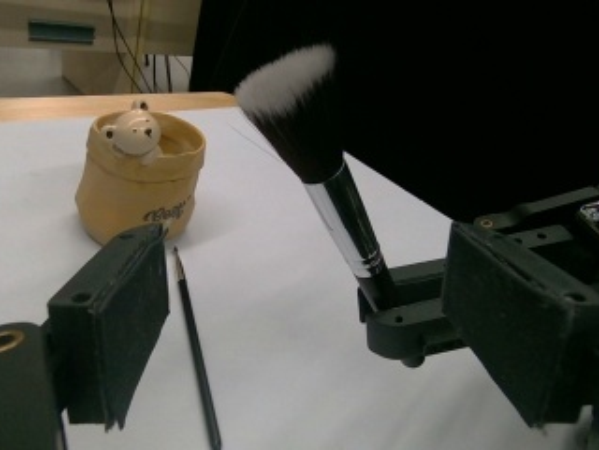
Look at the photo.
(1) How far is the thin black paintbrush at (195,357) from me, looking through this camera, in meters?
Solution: about 0.231 meters
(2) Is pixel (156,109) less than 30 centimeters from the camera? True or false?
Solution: false
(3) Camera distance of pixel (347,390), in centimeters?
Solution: about 25.4 centimeters
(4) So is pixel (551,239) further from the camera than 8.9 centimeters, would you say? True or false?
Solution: true
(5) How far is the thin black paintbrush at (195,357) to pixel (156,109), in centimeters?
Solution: about 39.9 centimeters
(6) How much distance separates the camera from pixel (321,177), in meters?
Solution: about 0.110 meters
